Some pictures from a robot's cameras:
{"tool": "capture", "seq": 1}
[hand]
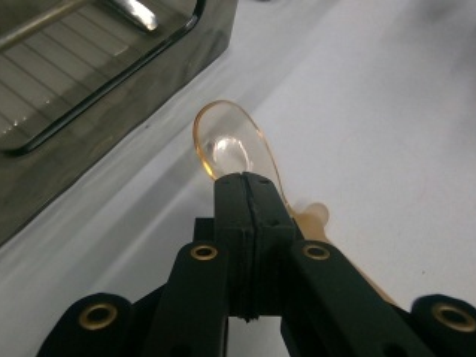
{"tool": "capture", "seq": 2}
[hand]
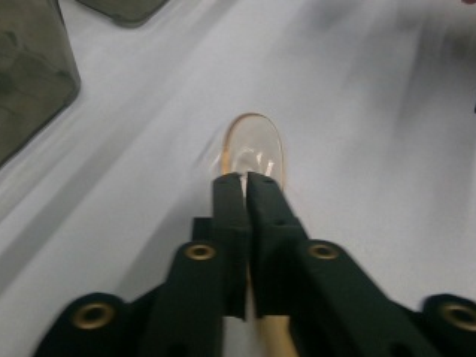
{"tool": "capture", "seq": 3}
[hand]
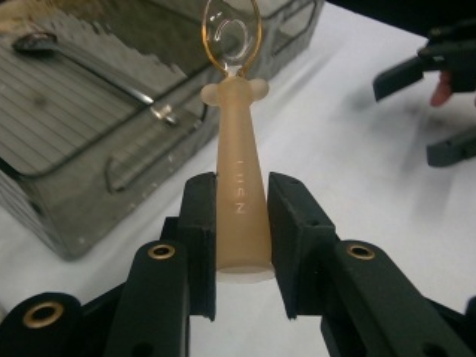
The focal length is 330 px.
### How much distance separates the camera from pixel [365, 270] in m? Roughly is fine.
about 0.07 metres

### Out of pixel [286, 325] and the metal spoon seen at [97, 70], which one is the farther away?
the metal spoon seen at [97, 70]

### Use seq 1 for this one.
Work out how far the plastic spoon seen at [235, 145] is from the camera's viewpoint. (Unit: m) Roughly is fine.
about 0.13 metres

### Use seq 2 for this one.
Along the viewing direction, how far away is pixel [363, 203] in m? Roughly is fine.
about 0.14 metres

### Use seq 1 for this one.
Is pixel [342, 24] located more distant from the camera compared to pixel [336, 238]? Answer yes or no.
yes

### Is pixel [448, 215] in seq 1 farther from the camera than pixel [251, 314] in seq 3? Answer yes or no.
no

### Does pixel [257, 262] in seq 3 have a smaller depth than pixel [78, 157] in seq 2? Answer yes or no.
yes

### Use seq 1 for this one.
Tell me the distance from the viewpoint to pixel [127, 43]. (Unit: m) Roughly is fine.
about 0.15 metres

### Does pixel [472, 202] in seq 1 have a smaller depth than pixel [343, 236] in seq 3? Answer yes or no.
yes

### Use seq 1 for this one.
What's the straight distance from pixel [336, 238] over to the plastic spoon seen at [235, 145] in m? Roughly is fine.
about 0.05 metres

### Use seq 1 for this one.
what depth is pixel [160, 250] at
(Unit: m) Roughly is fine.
about 0.11 metres

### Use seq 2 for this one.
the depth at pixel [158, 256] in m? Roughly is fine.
about 0.11 metres

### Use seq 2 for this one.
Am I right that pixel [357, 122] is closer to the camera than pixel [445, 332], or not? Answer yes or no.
no

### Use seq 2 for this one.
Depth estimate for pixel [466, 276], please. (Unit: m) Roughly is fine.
about 0.13 metres

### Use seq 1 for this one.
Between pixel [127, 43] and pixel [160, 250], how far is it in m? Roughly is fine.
about 0.10 metres

